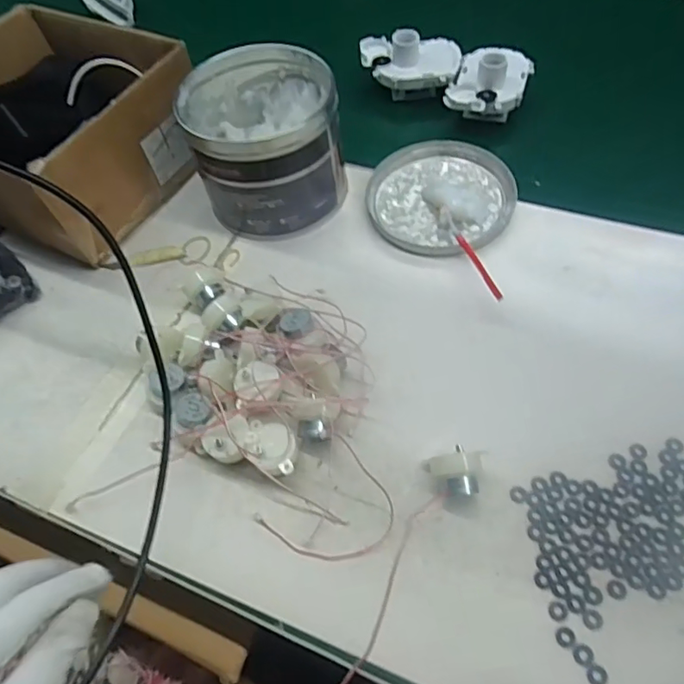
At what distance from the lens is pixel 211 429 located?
0.362 m

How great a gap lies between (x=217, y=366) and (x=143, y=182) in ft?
0.693

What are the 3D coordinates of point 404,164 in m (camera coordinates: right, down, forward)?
(0.060, -0.168, 0.511)

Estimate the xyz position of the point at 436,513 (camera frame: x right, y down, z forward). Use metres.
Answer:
(0.061, 0.109, 0.337)

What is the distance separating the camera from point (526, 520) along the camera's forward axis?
32.8 cm

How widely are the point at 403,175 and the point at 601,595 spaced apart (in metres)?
0.375

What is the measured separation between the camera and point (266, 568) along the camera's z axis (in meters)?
0.330

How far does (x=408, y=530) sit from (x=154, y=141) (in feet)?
1.278

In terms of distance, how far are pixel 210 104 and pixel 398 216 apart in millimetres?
193

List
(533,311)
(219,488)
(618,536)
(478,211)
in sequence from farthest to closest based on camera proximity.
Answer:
(478,211)
(533,311)
(219,488)
(618,536)

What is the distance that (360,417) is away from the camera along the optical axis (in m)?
0.380

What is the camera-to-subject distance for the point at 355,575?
32.1 cm

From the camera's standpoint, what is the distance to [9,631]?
0.910 ft

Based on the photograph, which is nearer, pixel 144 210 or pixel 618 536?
pixel 618 536

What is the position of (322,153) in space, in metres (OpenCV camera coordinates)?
(-0.016, -0.153, 0.442)

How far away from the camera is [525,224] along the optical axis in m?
0.453

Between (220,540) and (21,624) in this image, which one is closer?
(21,624)

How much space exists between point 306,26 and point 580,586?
1116mm

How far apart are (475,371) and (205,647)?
0.879 feet

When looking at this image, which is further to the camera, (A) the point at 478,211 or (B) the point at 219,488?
(A) the point at 478,211

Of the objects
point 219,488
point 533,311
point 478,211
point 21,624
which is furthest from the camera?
point 478,211

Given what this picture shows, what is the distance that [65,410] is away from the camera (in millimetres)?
410

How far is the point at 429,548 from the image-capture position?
32.5 cm
